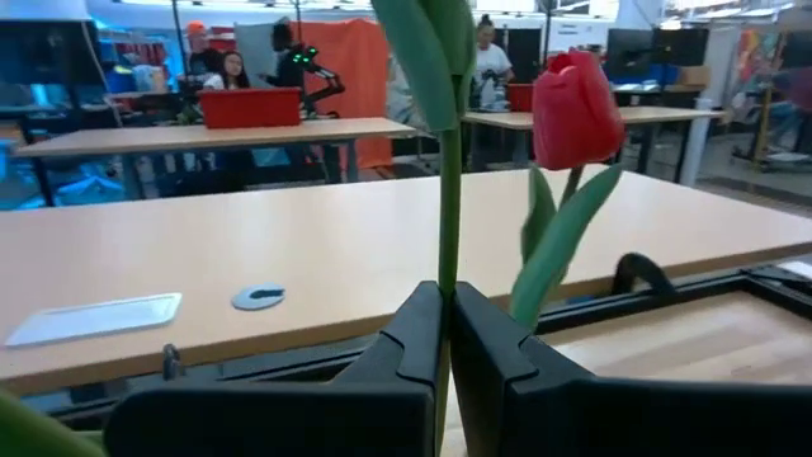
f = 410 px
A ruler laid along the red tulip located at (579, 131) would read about 4 cm.
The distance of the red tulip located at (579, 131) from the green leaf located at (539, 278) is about 6 cm.
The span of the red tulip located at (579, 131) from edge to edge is 3 cm.
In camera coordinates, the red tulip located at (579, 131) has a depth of 15 cm.
